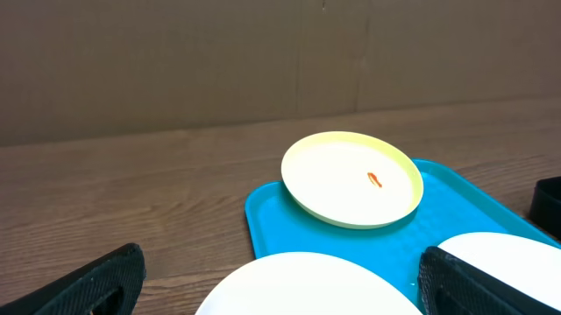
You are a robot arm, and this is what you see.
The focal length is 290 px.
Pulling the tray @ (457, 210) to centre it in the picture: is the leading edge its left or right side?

left

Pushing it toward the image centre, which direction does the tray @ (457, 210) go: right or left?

left

